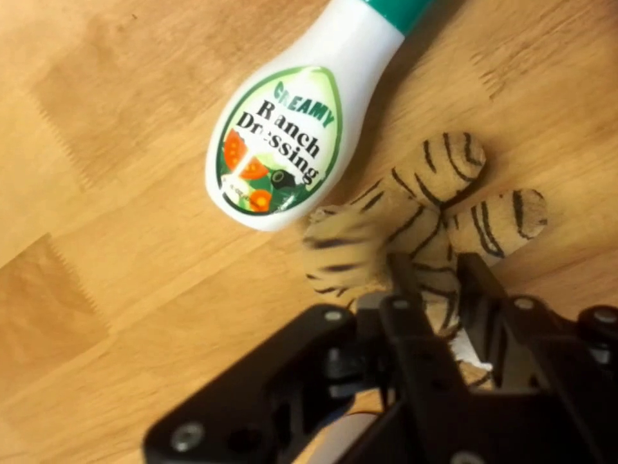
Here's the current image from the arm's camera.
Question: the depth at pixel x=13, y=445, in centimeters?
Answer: 36.7 centimeters

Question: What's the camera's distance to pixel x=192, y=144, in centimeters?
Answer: 26.5 centimeters

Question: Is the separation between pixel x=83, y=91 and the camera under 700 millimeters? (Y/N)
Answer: Y

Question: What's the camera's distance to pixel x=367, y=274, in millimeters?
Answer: 177 millimeters

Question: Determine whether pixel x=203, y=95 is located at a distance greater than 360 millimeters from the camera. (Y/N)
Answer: N

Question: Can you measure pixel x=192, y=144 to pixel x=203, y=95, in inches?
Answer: 1.1 inches

